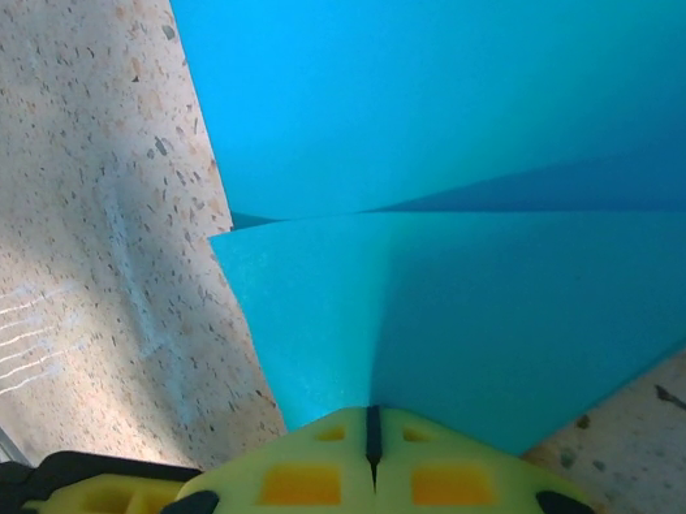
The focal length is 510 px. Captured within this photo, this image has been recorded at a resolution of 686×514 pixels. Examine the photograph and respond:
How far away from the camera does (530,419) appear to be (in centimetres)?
7.1

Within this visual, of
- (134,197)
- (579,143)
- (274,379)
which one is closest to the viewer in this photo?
(579,143)

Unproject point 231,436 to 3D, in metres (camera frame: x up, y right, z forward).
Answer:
(-0.050, -0.031, 0.143)

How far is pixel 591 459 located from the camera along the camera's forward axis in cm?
6.6

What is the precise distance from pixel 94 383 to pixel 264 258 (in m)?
0.160

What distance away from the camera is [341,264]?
88mm

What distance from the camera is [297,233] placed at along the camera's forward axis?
0.094 metres

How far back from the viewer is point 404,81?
6.8 centimetres

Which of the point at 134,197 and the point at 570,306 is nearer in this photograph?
the point at 570,306

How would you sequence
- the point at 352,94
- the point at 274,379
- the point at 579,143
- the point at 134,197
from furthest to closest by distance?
the point at 134,197 → the point at 274,379 → the point at 352,94 → the point at 579,143

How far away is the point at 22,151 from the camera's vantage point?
19.0 centimetres

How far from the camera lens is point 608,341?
0.196 feet

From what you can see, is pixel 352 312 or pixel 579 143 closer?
pixel 579 143

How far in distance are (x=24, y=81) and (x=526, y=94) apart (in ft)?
0.555

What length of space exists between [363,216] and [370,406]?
1.44 inches

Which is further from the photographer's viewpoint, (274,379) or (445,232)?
(274,379)

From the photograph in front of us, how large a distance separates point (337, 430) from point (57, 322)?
0.644 ft

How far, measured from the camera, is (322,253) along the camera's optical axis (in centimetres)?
9.1

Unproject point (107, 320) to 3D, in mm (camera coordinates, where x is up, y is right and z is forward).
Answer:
(-23, -83, 185)

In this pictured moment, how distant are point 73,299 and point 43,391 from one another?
13.5cm

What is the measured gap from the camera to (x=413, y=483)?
0.067 meters

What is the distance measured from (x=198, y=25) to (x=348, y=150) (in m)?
0.041

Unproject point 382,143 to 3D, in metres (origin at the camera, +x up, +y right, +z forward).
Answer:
(0.017, 0.006, 0.074)
